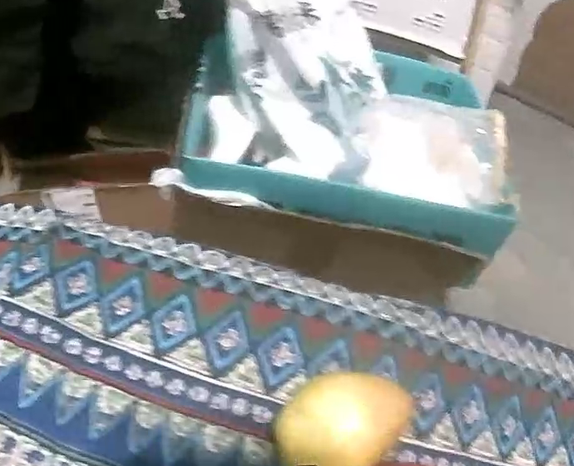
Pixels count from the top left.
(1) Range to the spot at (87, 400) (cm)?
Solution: 28.1 cm
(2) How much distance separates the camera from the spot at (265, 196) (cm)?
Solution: 50.0 cm
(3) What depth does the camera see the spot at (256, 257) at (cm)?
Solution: 56.5 cm
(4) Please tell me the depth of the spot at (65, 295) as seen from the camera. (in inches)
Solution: 12.4 in
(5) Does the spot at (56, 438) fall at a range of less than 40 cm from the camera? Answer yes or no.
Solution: yes
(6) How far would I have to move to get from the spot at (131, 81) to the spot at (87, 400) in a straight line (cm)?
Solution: 46.4 cm
